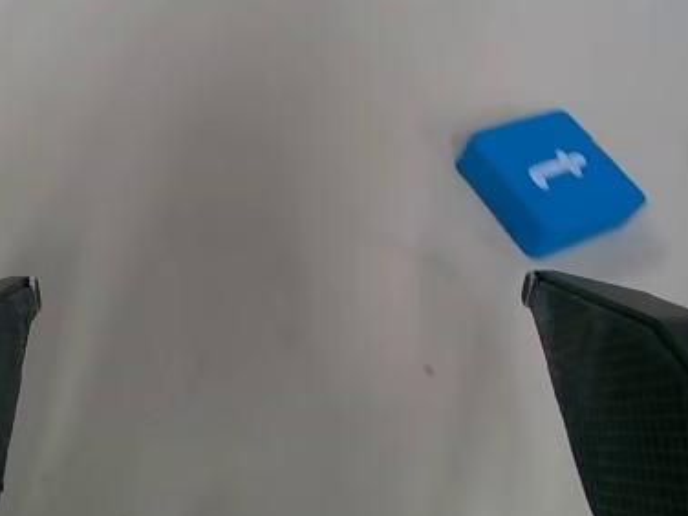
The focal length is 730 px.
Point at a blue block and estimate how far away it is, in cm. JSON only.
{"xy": [551, 187], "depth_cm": 16.4}
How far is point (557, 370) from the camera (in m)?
0.097
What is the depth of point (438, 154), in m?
0.179
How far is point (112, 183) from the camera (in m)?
0.158
